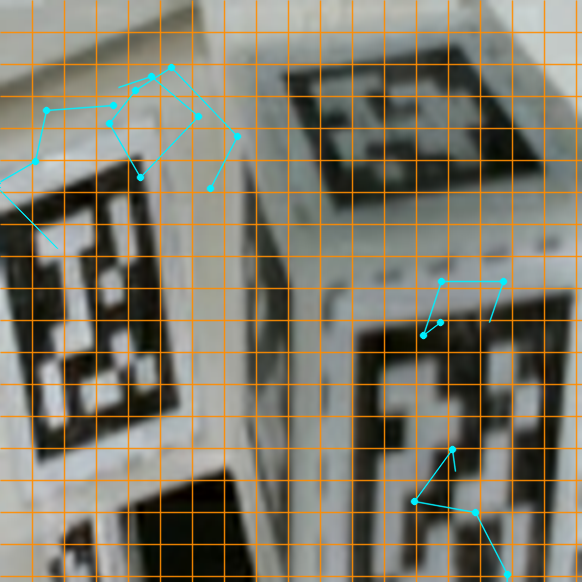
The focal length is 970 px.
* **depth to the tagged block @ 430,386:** 0.09 metres
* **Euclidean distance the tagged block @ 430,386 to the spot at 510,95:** 0.02 metres
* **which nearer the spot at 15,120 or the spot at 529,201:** the spot at 529,201
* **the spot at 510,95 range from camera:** 0.10 metres
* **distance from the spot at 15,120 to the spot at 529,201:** 0.07 metres
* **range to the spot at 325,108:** 0.10 metres
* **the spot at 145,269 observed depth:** 0.12 metres
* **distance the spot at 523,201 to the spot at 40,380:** 0.07 metres
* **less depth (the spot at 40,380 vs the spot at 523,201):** the spot at 523,201
